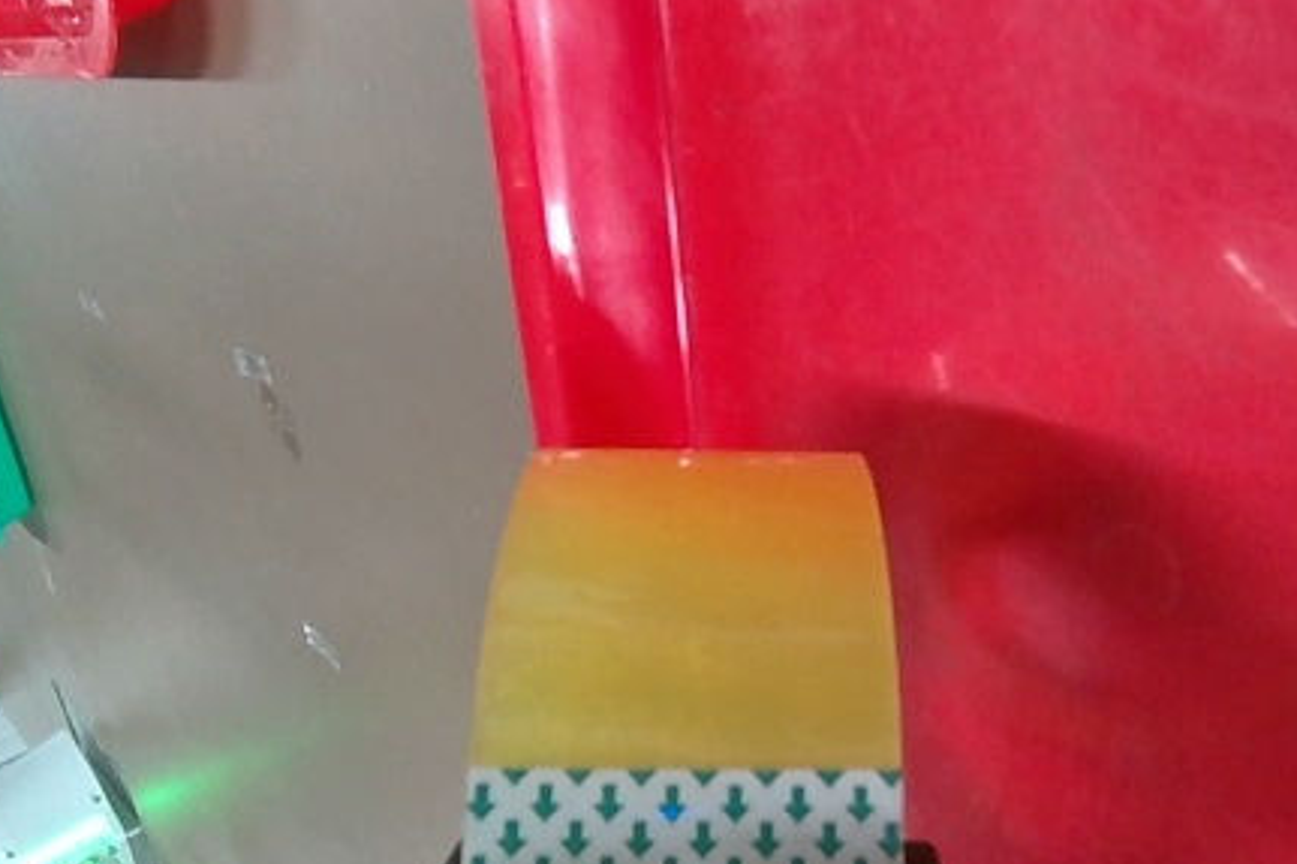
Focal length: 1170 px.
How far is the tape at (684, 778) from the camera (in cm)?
11.1
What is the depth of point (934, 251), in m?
0.20
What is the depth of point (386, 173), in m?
0.34
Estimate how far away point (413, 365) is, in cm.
36.3
